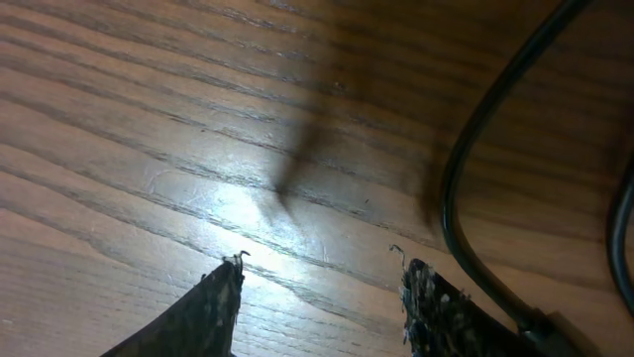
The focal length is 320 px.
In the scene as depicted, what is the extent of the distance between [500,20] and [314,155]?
6.7cm

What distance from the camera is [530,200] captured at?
10.8 cm

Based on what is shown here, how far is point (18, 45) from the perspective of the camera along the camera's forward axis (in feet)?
0.34

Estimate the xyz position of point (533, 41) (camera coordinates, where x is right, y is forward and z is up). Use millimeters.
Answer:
(62, 90, 38)

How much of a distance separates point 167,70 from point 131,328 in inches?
4.76

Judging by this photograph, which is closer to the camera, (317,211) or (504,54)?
(504,54)

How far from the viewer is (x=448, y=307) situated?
7.1cm

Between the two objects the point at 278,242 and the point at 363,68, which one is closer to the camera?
the point at 363,68

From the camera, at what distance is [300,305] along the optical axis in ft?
0.44

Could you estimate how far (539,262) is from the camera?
0.12 m

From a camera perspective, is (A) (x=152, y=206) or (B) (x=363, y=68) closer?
(B) (x=363, y=68)

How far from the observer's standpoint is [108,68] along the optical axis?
10.5cm

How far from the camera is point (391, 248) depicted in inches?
4.73

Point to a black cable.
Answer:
(452,177)

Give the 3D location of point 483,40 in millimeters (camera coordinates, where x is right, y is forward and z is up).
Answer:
(49, 92, 39)

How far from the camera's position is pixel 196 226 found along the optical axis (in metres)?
0.12

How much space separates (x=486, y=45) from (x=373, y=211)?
0.06 metres

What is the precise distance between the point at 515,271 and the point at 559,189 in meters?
0.03
